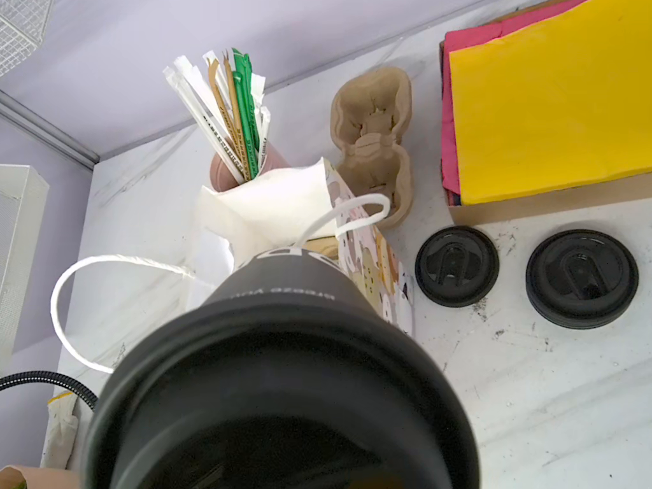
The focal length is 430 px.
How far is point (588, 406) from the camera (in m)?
0.398
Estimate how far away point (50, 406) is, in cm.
78.9
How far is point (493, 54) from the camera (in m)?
0.488
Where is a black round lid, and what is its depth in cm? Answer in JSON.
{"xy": [581, 267], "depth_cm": 40.4}
